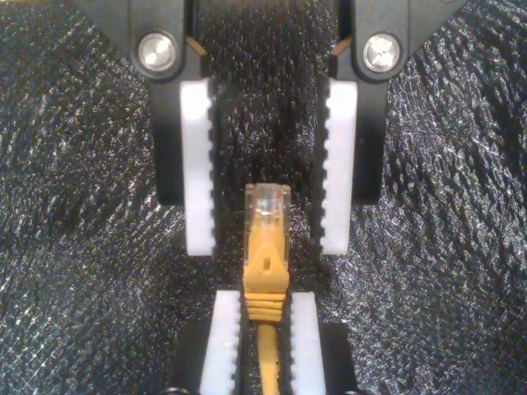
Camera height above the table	14.8 inches
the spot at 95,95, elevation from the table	0.0 inches
